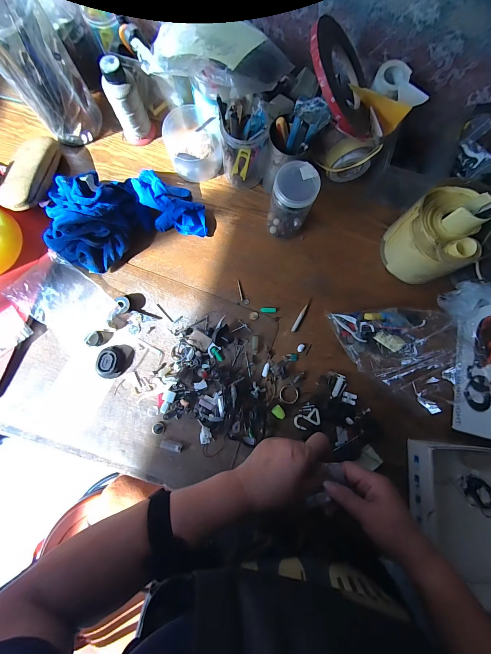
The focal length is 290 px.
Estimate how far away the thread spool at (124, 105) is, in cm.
47.0
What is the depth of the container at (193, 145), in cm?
50.9
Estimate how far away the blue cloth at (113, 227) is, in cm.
47.2
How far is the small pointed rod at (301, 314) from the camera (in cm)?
49.6
